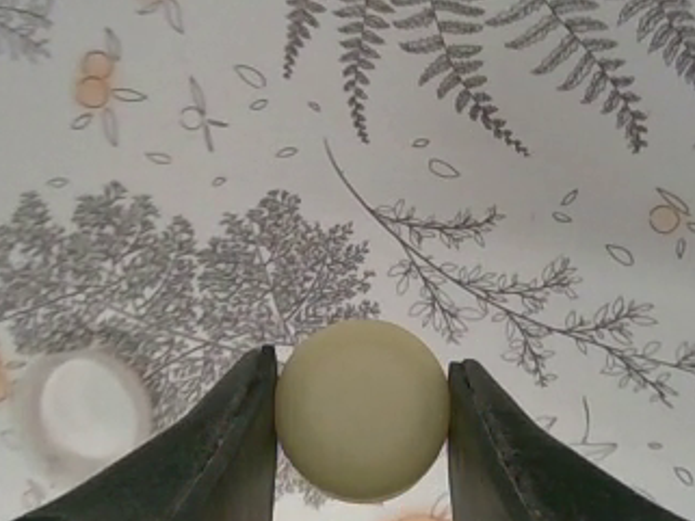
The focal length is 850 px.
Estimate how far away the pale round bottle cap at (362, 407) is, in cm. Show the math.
Real size ≈ 2.9 cm
Edge pixels: (362, 321), (362, 500)
Size in pixels = 500 - 321 = 179 px
Distance = focal length · real size / size in pixels = 850 · 2.9 / 179 = 13.8 cm
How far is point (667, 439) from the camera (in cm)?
22.5
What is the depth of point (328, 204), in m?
0.236
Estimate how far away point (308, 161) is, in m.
0.236
